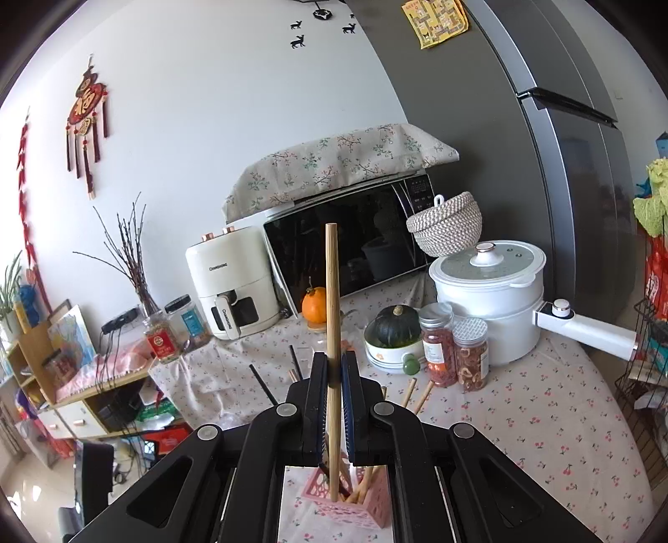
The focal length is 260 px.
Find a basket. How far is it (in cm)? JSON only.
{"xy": [446, 229], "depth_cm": 45.2}
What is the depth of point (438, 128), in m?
0.68
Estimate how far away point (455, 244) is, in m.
0.47
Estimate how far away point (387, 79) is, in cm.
75.9
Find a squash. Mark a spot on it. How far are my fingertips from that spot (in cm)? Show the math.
Where the fingertips would meet: at (338, 365), depth ≈ 12.9 cm
Squash: at (314, 304), depth ≈ 51.0 cm
Forward = object depth − fingertip depth = 51.0 − 12.9 = 38.1 cm
Right of the fingertips ≈ -4.5 cm
Down from the fingertips ≈ -1.6 cm
Total distance = √(forward² + right² + down²) = √(38.1² + (-4.5)² + (-1.6)²) = 38.4 cm
